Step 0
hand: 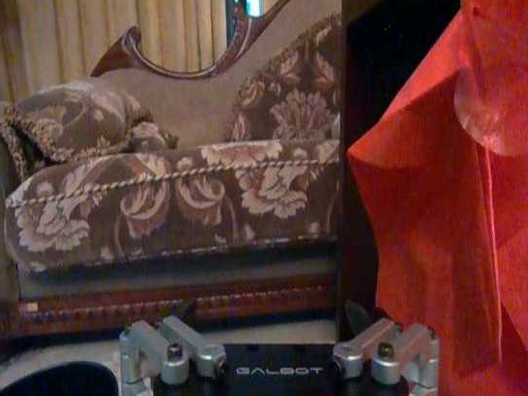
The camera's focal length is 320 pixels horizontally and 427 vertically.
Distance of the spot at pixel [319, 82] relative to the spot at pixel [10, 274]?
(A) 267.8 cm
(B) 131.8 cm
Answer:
(B)
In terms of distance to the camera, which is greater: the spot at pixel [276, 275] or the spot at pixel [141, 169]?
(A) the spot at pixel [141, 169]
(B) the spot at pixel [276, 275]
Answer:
(B)
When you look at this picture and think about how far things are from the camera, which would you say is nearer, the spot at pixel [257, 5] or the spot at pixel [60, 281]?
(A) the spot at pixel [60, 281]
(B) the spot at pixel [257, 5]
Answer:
(A)
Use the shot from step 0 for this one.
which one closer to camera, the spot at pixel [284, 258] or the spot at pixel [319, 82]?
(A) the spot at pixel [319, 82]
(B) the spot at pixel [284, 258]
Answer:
(B)
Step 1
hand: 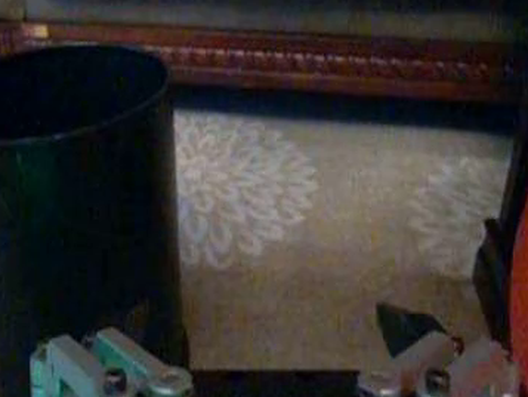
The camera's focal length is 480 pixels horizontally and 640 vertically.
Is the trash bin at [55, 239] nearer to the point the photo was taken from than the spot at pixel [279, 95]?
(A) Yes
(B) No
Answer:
(A)
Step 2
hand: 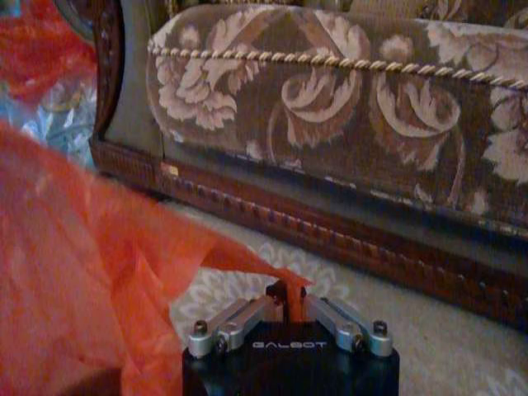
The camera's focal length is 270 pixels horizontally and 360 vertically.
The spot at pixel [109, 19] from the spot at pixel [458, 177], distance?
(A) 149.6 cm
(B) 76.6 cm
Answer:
(B)
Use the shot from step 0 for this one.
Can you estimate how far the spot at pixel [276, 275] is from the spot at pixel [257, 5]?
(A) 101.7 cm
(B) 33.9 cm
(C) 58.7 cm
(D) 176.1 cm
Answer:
(D)
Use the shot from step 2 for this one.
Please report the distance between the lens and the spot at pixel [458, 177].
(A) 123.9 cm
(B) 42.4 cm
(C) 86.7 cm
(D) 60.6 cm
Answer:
(B)
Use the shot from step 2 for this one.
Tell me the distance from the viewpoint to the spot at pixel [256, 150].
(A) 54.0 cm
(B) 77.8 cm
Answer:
(A)
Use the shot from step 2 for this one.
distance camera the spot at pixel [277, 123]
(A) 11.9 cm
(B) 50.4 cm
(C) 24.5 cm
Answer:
(B)
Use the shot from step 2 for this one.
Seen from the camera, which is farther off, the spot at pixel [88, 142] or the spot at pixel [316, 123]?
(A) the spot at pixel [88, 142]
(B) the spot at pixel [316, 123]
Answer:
(A)
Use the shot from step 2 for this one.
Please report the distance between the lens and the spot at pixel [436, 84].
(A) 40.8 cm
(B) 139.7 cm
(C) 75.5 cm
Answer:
(A)
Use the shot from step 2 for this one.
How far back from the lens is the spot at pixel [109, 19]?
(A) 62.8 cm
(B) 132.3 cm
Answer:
(A)
